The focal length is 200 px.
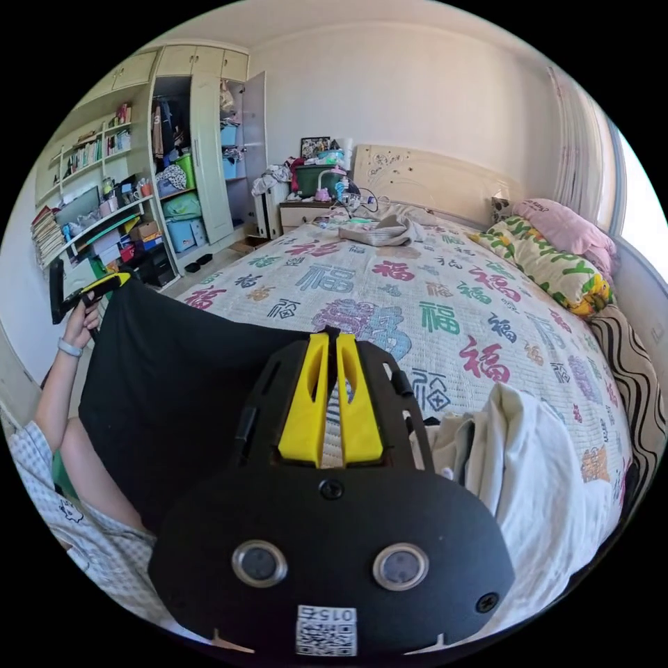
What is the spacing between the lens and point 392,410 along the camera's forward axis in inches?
2.80

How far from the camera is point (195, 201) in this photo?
171.7cm

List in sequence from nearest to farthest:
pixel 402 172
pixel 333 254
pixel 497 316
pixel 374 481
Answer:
pixel 374 481 → pixel 497 316 → pixel 333 254 → pixel 402 172

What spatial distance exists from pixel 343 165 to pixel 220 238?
185.8 centimetres

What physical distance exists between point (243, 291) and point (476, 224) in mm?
2492

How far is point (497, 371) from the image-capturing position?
13.48 inches

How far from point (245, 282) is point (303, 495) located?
68.3 centimetres

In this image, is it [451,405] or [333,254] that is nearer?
[451,405]

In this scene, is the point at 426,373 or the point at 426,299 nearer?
the point at 426,373

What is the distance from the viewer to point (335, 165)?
152.5cm

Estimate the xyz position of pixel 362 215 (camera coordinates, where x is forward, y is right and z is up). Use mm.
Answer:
(1392, 252, 976)

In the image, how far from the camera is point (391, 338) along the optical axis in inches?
16.51

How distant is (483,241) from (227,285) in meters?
1.627

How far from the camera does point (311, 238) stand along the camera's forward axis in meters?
0.958

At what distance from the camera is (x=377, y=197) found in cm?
187.5

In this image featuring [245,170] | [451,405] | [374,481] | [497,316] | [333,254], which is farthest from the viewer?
[245,170]

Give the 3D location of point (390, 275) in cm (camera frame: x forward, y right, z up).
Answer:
(63.9, 20.4, 21.3)

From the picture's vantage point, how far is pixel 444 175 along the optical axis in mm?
1477

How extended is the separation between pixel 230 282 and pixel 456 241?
4.459 feet

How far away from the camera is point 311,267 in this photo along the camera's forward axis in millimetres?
664

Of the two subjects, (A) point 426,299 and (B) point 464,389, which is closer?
(B) point 464,389

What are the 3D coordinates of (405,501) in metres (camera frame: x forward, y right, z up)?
(0.040, 0.020, -0.045)

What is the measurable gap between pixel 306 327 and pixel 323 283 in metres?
0.205
